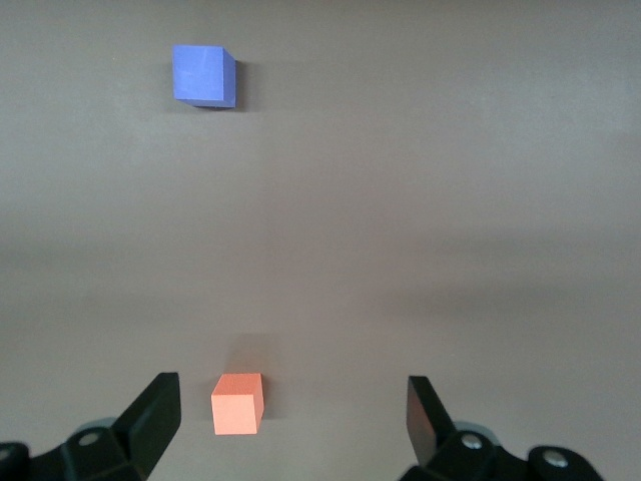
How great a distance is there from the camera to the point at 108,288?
0.570m

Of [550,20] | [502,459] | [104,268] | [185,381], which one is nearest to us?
[502,459]

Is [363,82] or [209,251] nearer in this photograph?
[363,82]

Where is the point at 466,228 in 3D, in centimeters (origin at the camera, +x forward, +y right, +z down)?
(54.7, 20.2, -1.9)

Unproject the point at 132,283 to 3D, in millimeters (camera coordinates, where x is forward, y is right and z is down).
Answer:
(568, -280, 60)

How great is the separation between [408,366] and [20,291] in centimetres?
59.2

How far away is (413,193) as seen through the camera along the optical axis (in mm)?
538

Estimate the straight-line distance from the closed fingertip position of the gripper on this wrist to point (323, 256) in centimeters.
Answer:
39.5

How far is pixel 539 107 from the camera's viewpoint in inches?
20.22

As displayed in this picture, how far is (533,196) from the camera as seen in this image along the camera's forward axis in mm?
537

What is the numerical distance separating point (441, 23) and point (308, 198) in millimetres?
284

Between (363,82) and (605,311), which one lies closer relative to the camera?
(363,82)

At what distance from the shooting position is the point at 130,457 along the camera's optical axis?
11.4cm

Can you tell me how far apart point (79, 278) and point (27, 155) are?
183 mm

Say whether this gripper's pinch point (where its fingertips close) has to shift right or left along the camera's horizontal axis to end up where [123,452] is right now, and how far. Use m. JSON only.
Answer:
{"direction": "left", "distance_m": 0.046}

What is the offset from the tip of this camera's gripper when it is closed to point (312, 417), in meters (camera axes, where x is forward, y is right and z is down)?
(0.446, -0.005, 0.217)

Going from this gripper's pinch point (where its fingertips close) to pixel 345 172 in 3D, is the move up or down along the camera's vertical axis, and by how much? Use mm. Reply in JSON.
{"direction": "up", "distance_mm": 155}

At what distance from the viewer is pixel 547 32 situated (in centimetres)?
49.5

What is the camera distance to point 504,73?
1.658 ft

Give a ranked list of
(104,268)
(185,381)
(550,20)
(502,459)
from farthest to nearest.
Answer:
1. (185,381)
2. (104,268)
3. (550,20)
4. (502,459)

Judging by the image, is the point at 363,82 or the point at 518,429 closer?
the point at 363,82

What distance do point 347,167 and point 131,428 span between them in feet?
1.498

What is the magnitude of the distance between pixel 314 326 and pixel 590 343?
417mm

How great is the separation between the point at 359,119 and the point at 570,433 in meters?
0.590

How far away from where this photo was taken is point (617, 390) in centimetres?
59.5

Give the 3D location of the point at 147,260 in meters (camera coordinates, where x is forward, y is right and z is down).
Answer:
(0.561, -0.255, 0.026)

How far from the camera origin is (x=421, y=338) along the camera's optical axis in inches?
22.87
